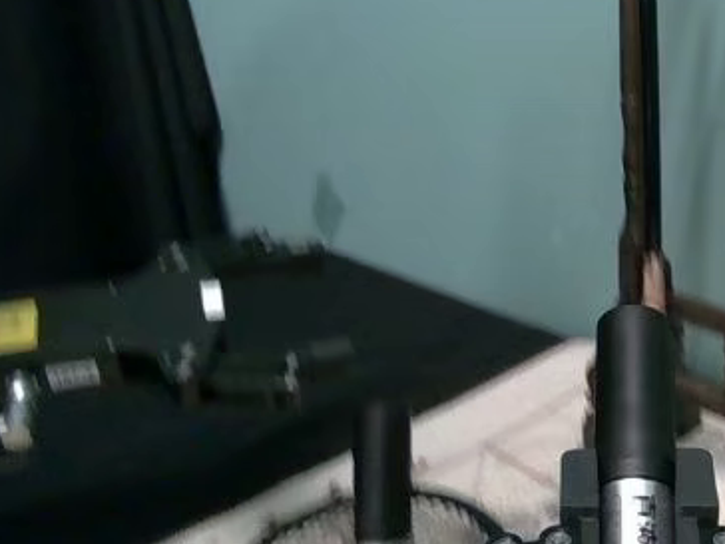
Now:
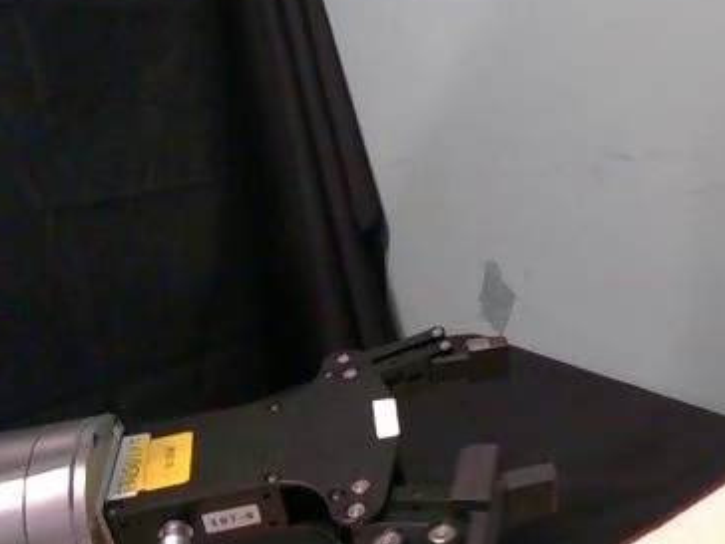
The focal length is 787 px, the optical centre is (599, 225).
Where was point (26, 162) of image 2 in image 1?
out of view
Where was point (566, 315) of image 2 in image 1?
[391, 227]
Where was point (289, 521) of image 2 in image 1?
[125, 380]
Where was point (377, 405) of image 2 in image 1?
[204, 287]
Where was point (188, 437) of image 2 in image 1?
[32, 308]
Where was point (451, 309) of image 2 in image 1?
[283, 213]
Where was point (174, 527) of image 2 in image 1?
[19, 374]
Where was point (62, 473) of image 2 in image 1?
out of view
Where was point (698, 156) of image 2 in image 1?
[511, 95]
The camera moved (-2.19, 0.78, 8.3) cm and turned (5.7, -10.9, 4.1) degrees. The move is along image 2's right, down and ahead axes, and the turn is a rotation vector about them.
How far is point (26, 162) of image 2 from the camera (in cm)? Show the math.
Match in image 1: out of view, so can't triangulate
Depth by eye ≈ 75.7 cm
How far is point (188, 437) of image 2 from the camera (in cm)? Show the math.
Match in image 1: (32, 308)
Lens distortion: too large to triangulate
Depth by eye ≈ 28.2 cm
